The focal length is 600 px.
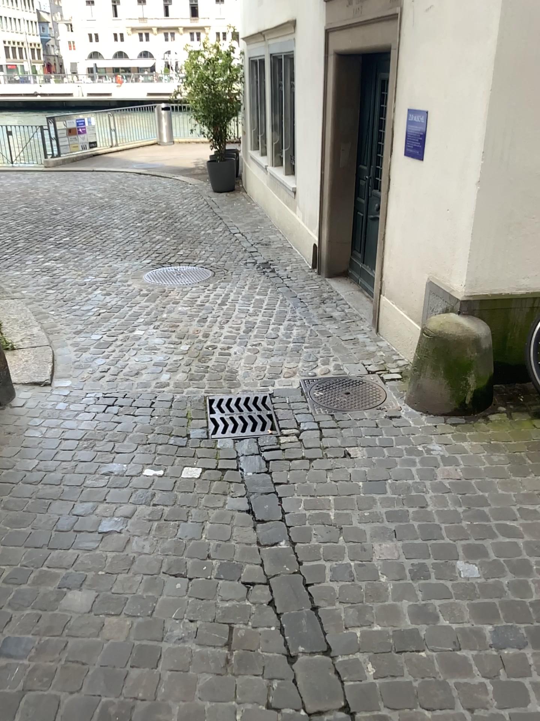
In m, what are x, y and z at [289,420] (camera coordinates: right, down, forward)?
(0.12, 0.37, 3.33)

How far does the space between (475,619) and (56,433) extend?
7.15 feet

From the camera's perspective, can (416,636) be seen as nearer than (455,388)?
Yes

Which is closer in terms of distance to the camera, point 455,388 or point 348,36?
point 455,388

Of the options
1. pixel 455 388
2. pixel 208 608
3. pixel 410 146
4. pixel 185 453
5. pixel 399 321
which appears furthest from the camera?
pixel 399 321

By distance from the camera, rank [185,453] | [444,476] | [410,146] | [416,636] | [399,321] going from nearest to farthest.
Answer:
[416,636] → [444,476] → [185,453] → [410,146] → [399,321]

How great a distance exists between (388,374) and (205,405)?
1209mm

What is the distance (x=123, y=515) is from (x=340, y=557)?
907mm

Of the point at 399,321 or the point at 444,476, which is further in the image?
the point at 399,321

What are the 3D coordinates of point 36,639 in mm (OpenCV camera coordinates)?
(-722, 890, 1861)

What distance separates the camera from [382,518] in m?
2.44

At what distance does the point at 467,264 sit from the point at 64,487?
2.34 metres

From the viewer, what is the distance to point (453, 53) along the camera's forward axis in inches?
122

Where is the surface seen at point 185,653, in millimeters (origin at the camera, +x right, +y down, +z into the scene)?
(-255, 922, 1837)

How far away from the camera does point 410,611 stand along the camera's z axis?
197 cm

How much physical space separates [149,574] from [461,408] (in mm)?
1922

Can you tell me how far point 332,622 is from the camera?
1.96m

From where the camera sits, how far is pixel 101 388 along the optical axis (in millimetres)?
3639

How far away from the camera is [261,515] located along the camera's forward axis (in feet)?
8.22

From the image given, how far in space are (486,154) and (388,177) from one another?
1030mm

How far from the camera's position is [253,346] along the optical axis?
14.2 feet

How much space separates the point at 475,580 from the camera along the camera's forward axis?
2.07 meters

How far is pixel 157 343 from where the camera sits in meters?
4.34
